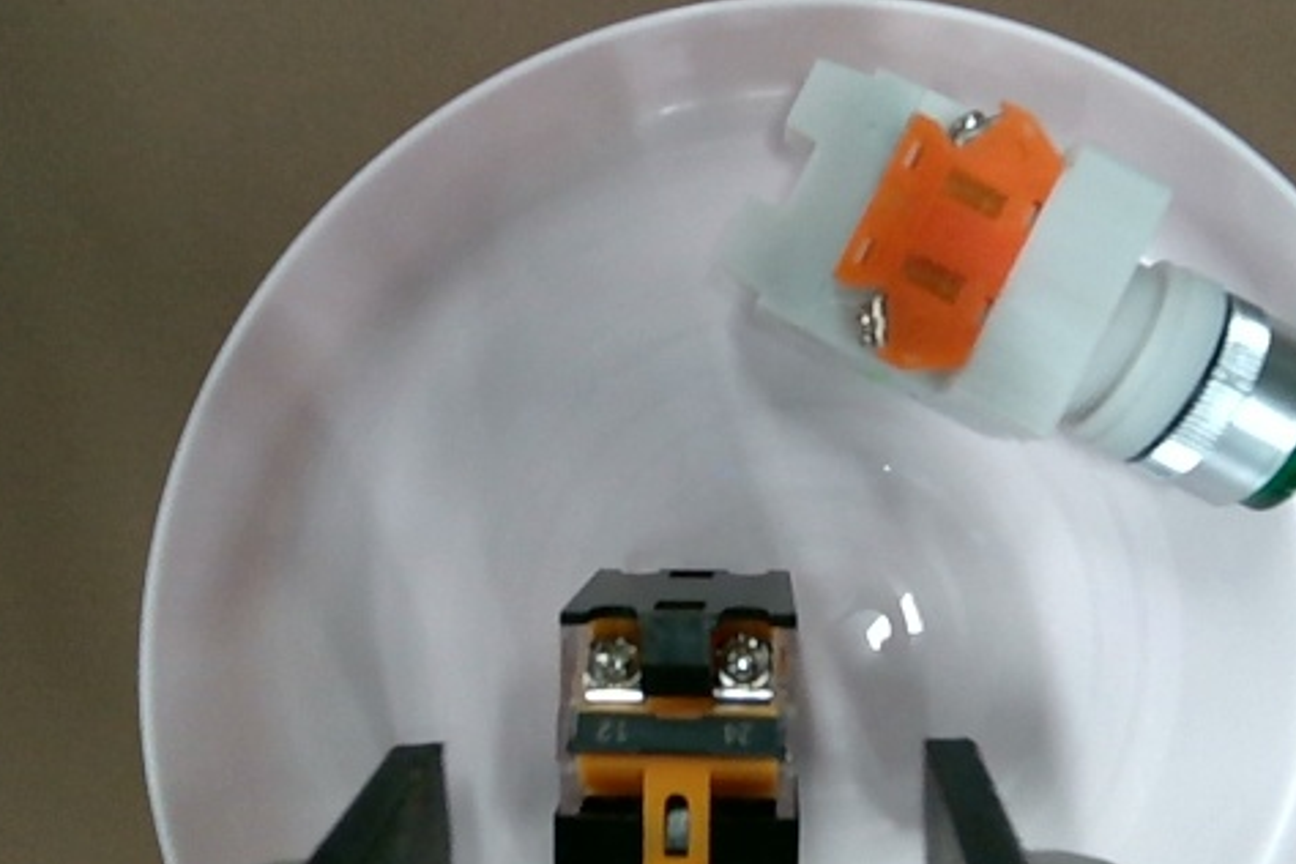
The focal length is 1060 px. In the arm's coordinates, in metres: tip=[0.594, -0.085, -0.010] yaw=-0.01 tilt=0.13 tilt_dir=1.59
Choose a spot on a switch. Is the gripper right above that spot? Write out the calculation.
Switch: at (679, 764)
Spot straight below the gripper: (683, 780)
Gap right in the picture ≈ 0.002 m
Gap up in the picture ≈ 0.015 m
Picture right, in the arm's axes = (cos(yaw), sin(yaw)) = (cos(-0.01), sin(-0.01)) = (1.000, -0.010)
Picture up, in the arm's axes = (-sin(yaw), cos(yaw)) = (0.010, 1.000)
Move = gap right × picture right + gap up × picture up = 0.002 × (1.000, -0.010) + 0.015 × (0.010, 1.000) = (0.002, 0.015) m
Goal = tip + move = (0.594, -0.085) + (0.002, 0.015) = (0.596, -0.070) m
Distance to move = √(0.002² + 0.015²) = 0.015 m
Lined up (within 0.02 m)? 0.015 < 0.02, so yes
